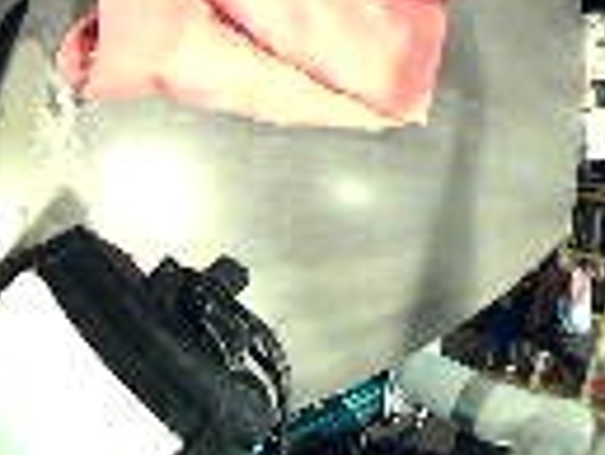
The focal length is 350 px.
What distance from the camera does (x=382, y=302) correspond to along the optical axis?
1.291ft

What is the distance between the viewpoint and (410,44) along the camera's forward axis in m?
0.282

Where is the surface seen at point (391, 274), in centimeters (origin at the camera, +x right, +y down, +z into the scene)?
(9.9, 5.4, 39.3)

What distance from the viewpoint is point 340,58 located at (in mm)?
242

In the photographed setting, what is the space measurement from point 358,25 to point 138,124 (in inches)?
7.06

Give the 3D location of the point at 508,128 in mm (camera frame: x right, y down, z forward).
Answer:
(330, -150, 495)

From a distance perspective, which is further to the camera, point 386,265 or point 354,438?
point 354,438

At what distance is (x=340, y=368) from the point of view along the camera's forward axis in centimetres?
37.7

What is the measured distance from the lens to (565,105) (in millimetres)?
657

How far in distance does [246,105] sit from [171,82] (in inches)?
2.37

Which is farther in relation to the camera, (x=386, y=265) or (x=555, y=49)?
(x=555, y=49)

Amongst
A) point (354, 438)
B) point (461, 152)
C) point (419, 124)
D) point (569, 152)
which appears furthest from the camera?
point (569, 152)

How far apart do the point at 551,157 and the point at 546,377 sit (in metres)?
2.368

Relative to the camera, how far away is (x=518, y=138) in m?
0.522

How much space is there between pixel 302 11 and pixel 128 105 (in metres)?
0.132

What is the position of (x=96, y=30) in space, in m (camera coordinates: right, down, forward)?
(-0.125, -0.110, 0.172)

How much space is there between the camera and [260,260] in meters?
0.293

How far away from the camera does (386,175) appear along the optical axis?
0.356 metres

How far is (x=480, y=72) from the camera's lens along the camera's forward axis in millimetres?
422

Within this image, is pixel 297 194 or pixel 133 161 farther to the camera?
pixel 297 194

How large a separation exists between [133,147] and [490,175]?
0.472 meters

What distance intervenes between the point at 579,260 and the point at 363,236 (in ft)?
7.796

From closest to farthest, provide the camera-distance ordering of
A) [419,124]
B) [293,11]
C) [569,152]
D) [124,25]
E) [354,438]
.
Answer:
[124,25] → [293,11] → [419,124] → [354,438] → [569,152]
